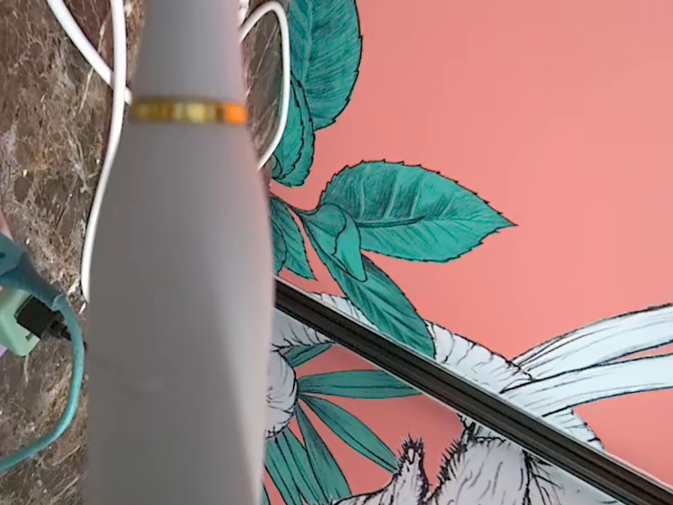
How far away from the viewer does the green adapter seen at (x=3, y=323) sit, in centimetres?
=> 22.5 cm
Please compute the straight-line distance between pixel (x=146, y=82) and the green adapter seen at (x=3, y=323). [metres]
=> 0.194 m
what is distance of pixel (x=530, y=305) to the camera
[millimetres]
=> 799 mm
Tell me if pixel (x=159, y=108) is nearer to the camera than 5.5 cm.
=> no
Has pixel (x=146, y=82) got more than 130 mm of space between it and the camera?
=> no
